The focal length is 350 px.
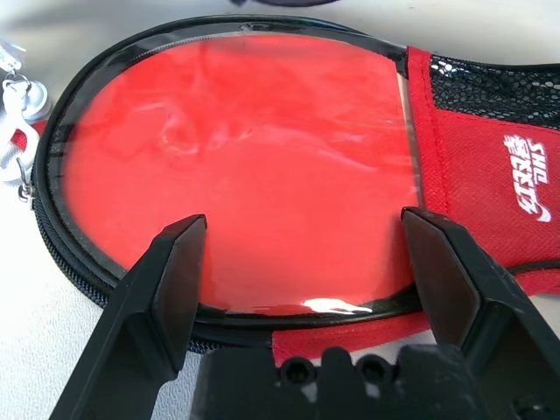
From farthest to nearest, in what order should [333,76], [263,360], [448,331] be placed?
[333,76] > [448,331] > [263,360]

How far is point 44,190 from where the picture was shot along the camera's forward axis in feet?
0.441

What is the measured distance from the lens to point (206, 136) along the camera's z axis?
0.151 meters

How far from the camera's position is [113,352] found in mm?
67

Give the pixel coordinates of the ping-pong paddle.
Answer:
(262, 157)

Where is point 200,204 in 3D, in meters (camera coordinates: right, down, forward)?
(-0.031, -0.003, 0.134)

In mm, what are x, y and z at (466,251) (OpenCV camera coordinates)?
(48, 10, 88)

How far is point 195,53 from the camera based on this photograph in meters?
0.178

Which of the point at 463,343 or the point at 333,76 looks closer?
the point at 463,343

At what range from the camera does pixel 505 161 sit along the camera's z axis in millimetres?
137

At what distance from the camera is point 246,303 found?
0.116 metres

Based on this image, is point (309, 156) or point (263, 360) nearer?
point (263, 360)

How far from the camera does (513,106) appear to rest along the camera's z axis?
0.516 ft

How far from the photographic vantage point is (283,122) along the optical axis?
15.4cm

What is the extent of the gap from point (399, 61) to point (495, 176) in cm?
7.9

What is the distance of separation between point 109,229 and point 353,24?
0.637ft

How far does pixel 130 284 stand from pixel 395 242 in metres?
0.088

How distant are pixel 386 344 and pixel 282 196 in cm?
6.4
